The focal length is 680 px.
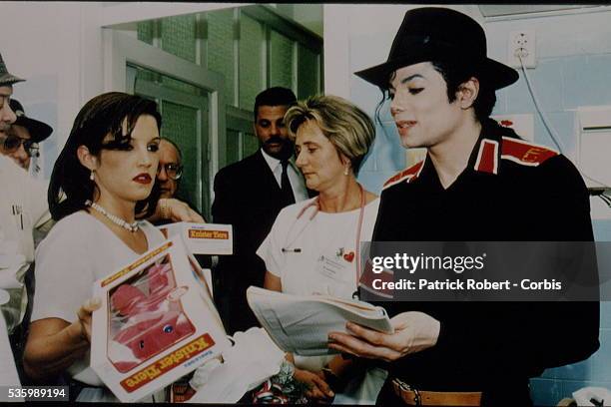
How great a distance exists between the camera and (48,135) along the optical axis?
8.34 feet

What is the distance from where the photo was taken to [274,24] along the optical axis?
8.02 ft

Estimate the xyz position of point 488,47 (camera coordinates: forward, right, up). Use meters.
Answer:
(2.33, 0.63, 0.53)

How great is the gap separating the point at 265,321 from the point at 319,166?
0.57m

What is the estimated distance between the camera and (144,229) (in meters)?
2.47

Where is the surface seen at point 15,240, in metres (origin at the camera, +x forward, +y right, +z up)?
(2.53, -1.08, -0.14)

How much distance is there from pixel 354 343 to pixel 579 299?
76 cm

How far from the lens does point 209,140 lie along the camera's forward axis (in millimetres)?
2469

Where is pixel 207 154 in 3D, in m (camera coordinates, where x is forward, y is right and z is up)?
(2.47, -0.36, 0.18)

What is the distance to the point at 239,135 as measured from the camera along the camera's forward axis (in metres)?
2.46

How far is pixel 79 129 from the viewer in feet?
8.23

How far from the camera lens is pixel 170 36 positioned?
2.49 metres

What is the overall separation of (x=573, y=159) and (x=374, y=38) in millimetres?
796

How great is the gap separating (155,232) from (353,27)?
1.02m

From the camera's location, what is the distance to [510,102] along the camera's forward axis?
7.61 feet

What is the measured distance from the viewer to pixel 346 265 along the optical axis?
7.66 feet

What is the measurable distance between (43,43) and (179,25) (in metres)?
0.53

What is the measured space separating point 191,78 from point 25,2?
2.33ft
